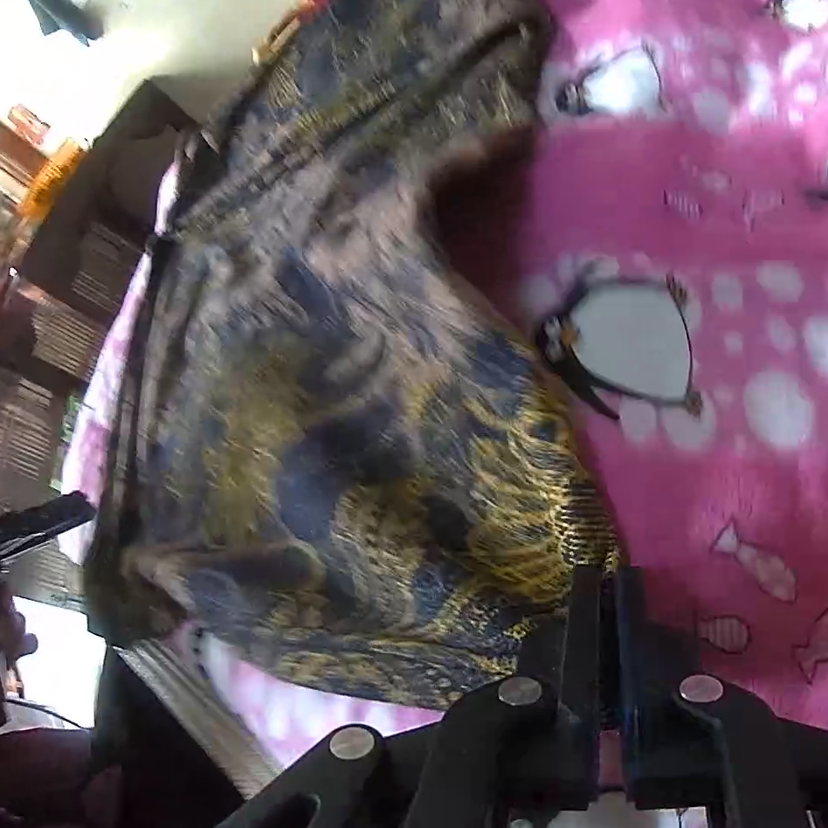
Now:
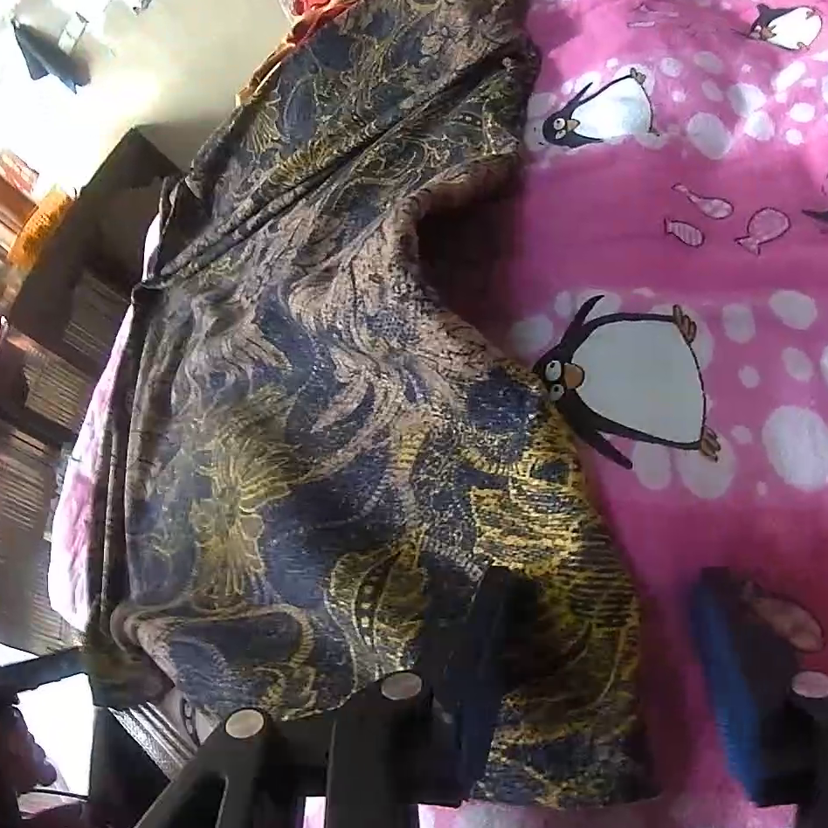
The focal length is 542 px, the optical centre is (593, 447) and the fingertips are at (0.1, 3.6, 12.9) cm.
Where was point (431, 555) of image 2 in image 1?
[433, 496]
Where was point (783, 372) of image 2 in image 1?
[766, 340]
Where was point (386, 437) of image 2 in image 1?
[396, 386]
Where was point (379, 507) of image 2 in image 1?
[386, 450]
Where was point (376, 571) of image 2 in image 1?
[381, 505]
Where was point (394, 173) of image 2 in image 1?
[410, 133]
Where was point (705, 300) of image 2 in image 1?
[697, 268]
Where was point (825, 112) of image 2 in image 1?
out of view
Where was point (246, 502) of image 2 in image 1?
[260, 444]
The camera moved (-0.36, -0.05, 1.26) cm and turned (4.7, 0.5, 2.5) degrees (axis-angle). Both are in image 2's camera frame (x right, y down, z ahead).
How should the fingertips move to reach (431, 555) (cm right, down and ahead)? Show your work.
Match in image 1: (433, 496)
Lens distortion: small
Corrected for the turn = (433, 496) rotated by (-4.7, -0.5, -2.5) degrees = (429, 549)
Disparity in y = 549 - 555 = -6 px, too small to triangulate
Depth by eye ≈ 13.6 cm
Right of the camera ≈ -4.3 cm
Down from the camera ≈ 2.8 cm
From the fingertips = (right, down, depth) - fingertips = (-4.3, 2.8, 13.6) - (0.1, 3.6, 12.9) = (-4.4, -0.8, 0.7) cm
If I closed now, would that point be between the fingertips? maybe
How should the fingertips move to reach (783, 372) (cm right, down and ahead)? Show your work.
Match in image 1: (766, 340)
Lens distortion: small
Corrected for the turn = (766, 340) rotated by (-4.7, -0.5, -2.5) degrees = (755, 379)
Disparity in x = 755 - 783 = -28 px
Pixels from centre = 755 - 593 = 162 px
Depth = (focal length * move right - pixels from centre * move ahead) / disparity = (542 * (-0.36) - 162 * 1.26) / (-28) = (-195.12 - 204.12) / (-28) = -399.24 / (-28) = 14.3 cm
Right of the camera ≈ 5.2 cm
Down from the camera ≈ -2.1 cm
From the fingertips = (right, down, depth) - fingertips = (5.2, -2.1, 14.3) - (0.1, 3.6, 12.9) = (5.1, -5.7, 1.4) cm
If I closed now, would that point be between the fingertips? no
